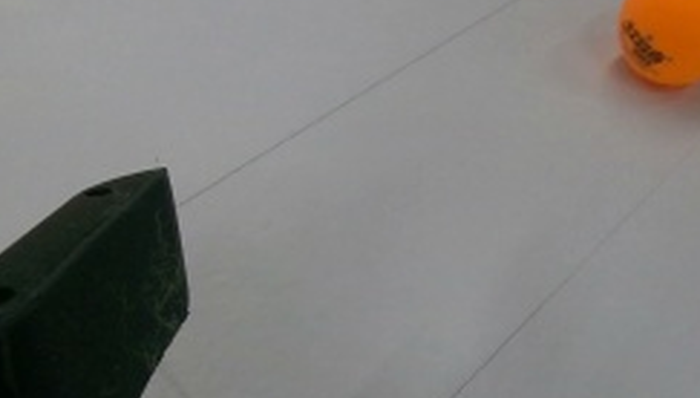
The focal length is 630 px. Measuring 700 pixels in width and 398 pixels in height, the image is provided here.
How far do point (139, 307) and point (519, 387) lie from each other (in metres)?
0.091

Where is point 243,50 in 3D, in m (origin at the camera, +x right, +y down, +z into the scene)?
(-0.036, -0.050, 0.223)

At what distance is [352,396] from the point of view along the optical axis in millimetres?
137

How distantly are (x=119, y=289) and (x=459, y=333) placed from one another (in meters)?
0.090

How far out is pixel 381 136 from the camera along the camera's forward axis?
0.636 ft

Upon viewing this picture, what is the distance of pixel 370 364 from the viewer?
0.143 meters

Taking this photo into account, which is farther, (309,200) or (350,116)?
(350,116)

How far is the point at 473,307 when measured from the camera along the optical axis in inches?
6.00

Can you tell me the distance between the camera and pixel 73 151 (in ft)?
0.623

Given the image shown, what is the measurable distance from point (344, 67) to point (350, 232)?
0.071 metres

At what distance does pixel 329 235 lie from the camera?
0.168 metres

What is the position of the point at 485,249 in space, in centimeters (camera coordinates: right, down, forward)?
(3.7, 1.4, 16.4)

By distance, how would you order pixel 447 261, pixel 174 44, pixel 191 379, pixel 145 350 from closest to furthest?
pixel 145 350
pixel 191 379
pixel 447 261
pixel 174 44

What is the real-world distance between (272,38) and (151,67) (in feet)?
0.137

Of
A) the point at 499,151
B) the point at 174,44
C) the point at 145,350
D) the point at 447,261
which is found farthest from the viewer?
the point at 174,44

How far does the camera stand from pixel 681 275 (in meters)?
0.157

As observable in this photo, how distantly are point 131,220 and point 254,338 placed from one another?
7.2 cm

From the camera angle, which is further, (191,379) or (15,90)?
(15,90)

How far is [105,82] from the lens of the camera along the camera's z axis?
0.695 feet

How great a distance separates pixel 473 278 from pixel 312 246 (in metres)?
0.043

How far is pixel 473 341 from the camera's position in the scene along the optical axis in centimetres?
14.6

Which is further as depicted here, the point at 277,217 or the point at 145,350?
the point at 277,217

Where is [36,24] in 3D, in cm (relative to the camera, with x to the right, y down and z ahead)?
(-10.8, -6.0, 23.3)
